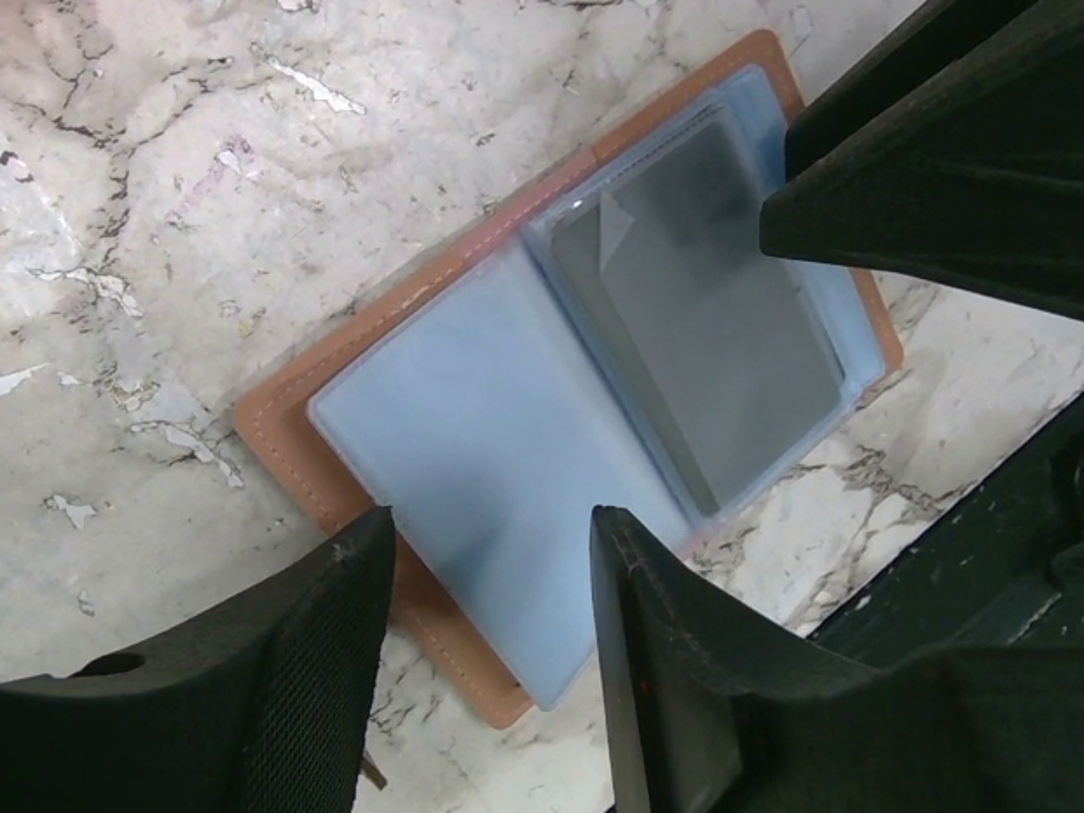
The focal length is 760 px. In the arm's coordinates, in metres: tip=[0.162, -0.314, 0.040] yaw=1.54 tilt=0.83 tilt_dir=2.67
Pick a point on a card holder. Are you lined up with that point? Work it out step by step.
Card holder: pixel (273, 419)
Spot straight below the gripper: (462, 503)
Offset right in the picture ≈ -0.038 m
Offset up in the picture ≈ 0.020 m
Picture right, in the arm's axes = (cos(yaw), sin(yaw)) = (cos(1.54), sin(1.54)) = (0.031, 1.000)
Picture up, in the arm's axes = (-sin(yaw), cos(yaw)) = (-1.000, 0.031)
Move = offset right × picture right + offset up × picture up = -0.038 × (0.031, 1.000) + 0.020 × (-1.000, 0.031) = (-0.021, -0.037) m
New position = tip + move = (0.162, -0.314) + (-0.021, -0.037) = (0.141, -0.351) m
Distance to move = √((-0.021)² + (-0.037)²) = 0.043 m
Lined up (within 0.02 m)? 0.043 ≥ 0.02, so no
